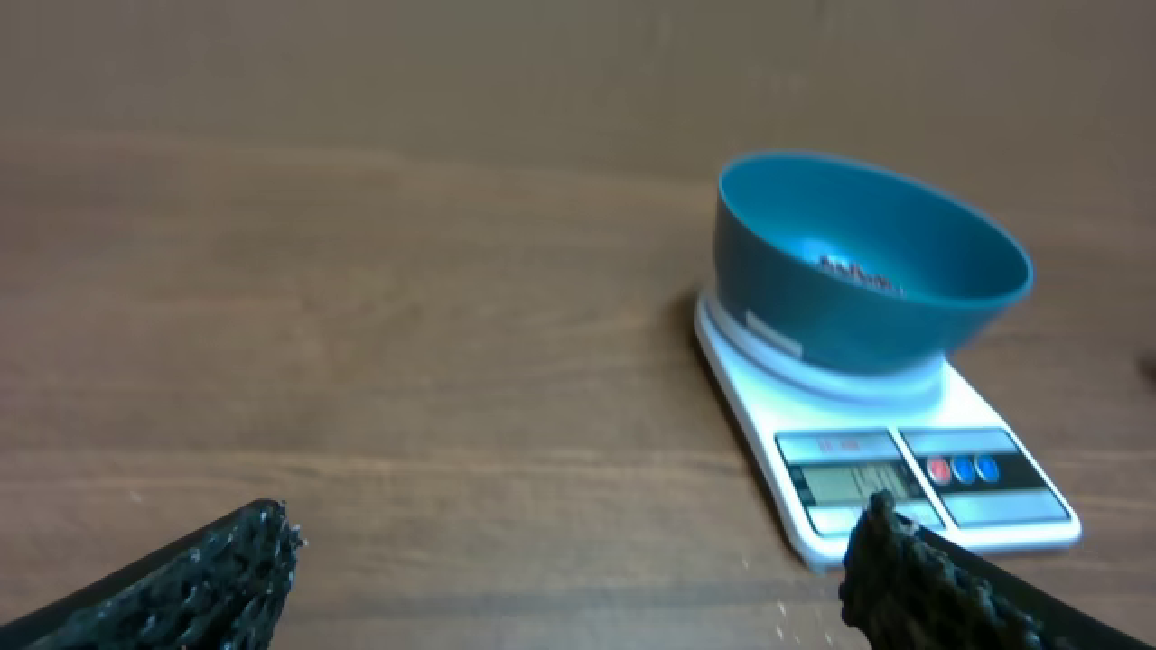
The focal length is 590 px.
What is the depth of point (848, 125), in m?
0.600
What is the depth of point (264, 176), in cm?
48.5
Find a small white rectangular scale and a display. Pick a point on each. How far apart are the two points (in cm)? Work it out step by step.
Small white rectangular scale: at (932, 448), depth ~ 30.3 cm
Display: at (840, 484), depth ~ 27.7 cm
Gap across the image ~ 6.1 cm
Depth gap = 30.3 - 27.7 = 2.6 cm
Straight-line distance = sqrt(gap across the image**2 + depth gap**2) = sqrt(6.1**2 + 2.6**2) = 6.6 cm
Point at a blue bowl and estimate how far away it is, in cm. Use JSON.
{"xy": [820, 213], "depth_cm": 40.0}
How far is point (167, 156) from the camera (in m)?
0.490
